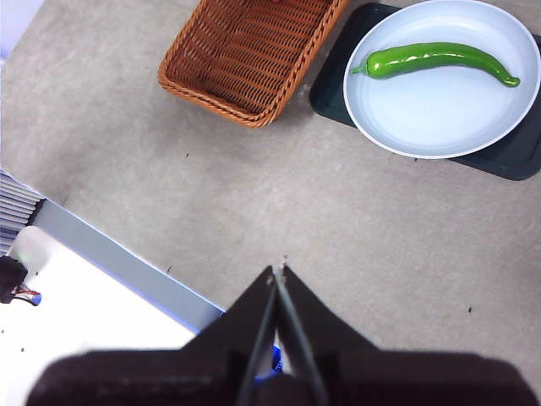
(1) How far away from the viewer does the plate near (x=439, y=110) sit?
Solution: 428mm
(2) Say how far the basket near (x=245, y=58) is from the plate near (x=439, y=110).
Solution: 266mm
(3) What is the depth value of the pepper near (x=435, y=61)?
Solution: 427mm
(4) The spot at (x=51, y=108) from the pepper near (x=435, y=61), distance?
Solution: 601mm
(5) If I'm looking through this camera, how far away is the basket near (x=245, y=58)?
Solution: 530mm
